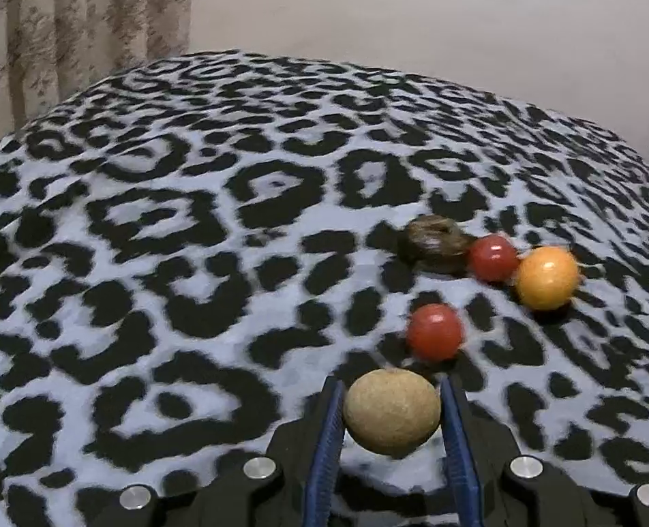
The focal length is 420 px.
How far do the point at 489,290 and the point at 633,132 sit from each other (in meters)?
1.315

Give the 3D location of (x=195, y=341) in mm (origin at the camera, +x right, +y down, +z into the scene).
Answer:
(-61, 36, 189)

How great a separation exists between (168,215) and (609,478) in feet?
0.947

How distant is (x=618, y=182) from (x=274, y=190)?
0.372m

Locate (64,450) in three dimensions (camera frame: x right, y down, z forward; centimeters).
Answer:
(-11.1, 7.4, 13.7)

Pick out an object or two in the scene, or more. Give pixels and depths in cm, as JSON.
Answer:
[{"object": "tan round fruit", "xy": [390, 411], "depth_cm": 10.5}, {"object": "leopard-print cloth", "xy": [158, 239], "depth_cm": 23.8}]

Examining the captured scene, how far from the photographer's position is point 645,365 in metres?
0.196

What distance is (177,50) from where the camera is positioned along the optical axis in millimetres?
1118

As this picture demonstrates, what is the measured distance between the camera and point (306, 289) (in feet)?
0.728

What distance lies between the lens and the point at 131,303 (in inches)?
7.91

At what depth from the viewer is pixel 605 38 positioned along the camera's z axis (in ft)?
2.999

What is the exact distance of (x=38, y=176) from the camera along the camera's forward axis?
0.262 meters

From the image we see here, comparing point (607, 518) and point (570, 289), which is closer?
point (607, 518)

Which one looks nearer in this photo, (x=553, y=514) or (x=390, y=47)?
(x=553, y=514)

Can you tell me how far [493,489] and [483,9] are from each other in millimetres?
1240

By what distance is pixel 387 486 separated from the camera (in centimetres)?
14.6

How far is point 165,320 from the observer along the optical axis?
196 millimetres

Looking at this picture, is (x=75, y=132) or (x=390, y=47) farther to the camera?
(x=390, y=47)
